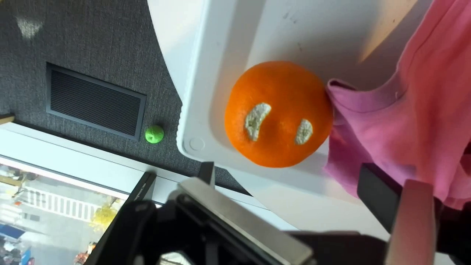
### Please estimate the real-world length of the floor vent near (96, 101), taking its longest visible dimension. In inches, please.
Roughly 17.6 inches.

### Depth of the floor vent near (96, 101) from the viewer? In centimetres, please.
Roughly 121.7 centimetres.

